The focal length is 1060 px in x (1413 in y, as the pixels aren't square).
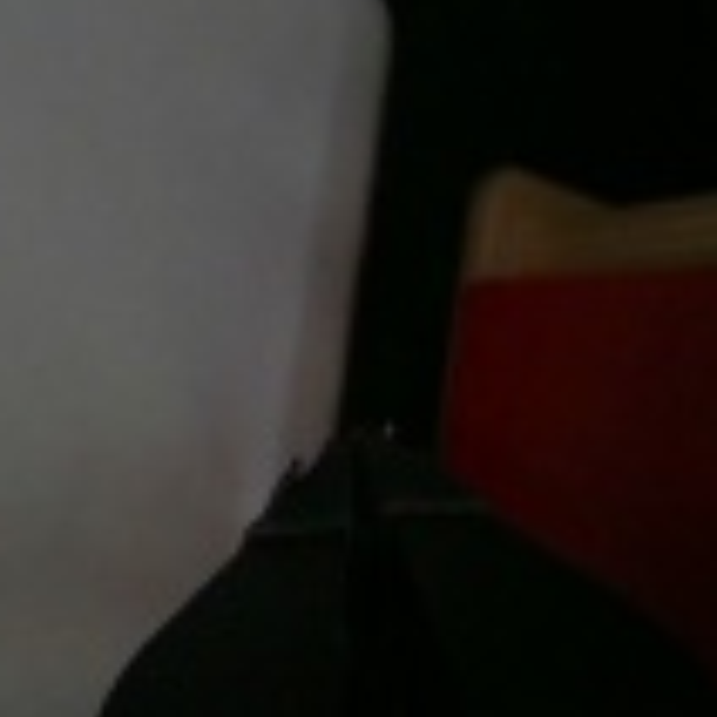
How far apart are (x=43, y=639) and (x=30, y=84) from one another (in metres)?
0.071

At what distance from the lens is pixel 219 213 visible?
0.193 metres

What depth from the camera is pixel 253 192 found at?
7.71 inches

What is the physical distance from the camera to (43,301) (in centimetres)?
17.8

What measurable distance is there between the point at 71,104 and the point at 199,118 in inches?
0.92

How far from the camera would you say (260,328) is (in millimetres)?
196

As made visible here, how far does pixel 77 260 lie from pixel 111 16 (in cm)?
3.3

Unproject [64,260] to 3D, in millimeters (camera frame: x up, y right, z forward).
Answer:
(13, -51, 180)

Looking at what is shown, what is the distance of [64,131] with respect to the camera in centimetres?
18.0

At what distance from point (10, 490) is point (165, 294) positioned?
3.7cm

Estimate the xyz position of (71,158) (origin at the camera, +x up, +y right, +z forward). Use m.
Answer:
(0.026, -0.050, 0.181)

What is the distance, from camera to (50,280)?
17.9cm

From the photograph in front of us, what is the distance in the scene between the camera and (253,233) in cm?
19.5

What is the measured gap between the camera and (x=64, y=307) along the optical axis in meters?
0.179

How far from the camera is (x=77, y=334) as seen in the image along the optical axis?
7.10 inches

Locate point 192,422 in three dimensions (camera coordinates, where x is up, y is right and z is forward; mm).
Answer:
(-9, -30, 189)
